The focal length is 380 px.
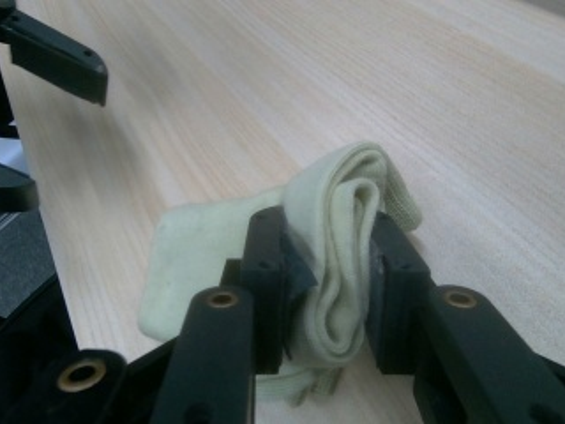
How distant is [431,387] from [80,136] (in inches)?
8.04

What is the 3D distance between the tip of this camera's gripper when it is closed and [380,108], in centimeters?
6.3

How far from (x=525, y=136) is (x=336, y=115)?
0.064 m

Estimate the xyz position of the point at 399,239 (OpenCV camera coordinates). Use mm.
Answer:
(26, 6, 84)

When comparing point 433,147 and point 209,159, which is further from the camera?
point 209,159

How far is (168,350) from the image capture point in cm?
6.8

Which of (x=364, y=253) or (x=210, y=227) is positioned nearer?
(x=364, y=253)

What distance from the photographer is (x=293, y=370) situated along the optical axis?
0.297 ft

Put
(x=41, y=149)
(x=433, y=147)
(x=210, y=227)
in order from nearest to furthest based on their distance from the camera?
1. (x=210, y=227)
2. (x=433, y=147)
3. (x=41, y=149)

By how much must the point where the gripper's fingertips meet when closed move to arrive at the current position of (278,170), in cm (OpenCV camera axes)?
(-1.0, -2.5, 3.6)

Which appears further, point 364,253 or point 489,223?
point 489,223

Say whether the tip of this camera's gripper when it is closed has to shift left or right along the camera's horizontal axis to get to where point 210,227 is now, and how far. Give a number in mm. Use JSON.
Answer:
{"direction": "left", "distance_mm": 29}

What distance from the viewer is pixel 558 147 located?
0.377ft

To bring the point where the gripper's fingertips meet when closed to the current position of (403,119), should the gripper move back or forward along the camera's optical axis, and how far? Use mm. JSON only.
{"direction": "forward", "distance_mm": 26}

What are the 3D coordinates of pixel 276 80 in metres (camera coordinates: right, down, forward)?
(-0.003, -0.058, 0.170)

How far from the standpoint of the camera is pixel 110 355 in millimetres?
60

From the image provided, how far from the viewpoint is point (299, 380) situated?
9.2 cm

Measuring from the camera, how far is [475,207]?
117 mm

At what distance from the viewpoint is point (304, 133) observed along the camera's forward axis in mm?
152

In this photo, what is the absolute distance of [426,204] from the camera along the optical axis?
122mm

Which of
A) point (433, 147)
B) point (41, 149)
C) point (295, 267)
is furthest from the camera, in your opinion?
point (41, 149)

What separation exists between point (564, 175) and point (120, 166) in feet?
0.574

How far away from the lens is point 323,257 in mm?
84

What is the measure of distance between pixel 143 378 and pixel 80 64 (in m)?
0.143

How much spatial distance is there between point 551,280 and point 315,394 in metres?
0.070

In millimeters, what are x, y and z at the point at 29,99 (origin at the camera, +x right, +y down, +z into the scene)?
(-159, -70, 238)

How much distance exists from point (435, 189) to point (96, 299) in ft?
0.446
